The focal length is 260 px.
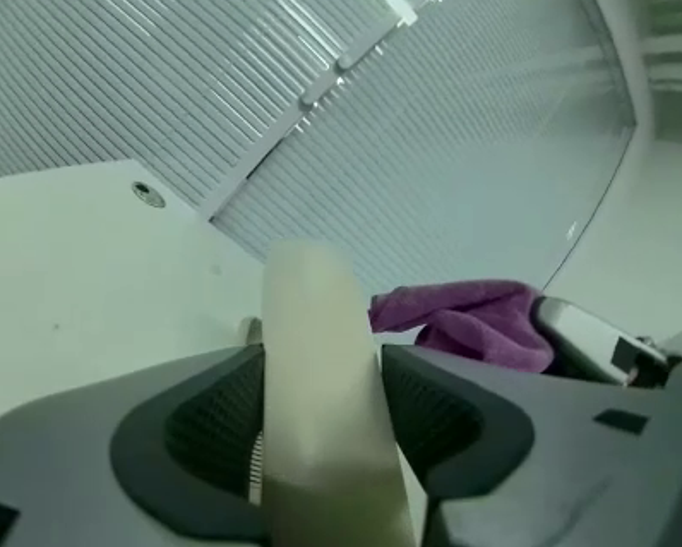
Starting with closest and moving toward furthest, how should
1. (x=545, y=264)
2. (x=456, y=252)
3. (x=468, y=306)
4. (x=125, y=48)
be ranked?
(x=468, y=306), (x=125, y=48), (x=456, y=252), (x=545, y=264)

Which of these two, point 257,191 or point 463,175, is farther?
point 463,175

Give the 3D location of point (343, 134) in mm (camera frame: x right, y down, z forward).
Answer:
(8, -306, 517)

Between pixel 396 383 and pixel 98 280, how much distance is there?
27.3 centimetres

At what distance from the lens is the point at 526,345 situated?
0.154 meters

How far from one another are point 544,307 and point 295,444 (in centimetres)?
17.2

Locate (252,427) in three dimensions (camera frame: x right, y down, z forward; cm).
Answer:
(-3.8, 7.0, 10.8)

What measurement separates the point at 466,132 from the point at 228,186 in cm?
61.1

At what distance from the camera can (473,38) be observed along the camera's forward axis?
0.469 m

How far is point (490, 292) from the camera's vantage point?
180mm

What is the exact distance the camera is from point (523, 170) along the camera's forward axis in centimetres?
68.1

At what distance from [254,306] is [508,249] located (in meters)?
0.806

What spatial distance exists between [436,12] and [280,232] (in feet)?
2.231

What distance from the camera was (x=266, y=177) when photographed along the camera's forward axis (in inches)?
20.52

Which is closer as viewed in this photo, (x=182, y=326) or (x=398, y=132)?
(x=182, y=326)

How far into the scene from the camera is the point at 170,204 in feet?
1.384

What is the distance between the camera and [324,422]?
10.6 centimetres

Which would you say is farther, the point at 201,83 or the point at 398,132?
the point at 398,132

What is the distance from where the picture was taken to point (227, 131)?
445mm

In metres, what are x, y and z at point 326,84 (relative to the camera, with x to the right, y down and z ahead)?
(-0.027, -0.380, 0.436)

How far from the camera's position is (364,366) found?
0.384ft

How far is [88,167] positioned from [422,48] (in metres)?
0.728

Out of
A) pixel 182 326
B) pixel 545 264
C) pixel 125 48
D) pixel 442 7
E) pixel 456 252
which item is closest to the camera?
pixel 182 326
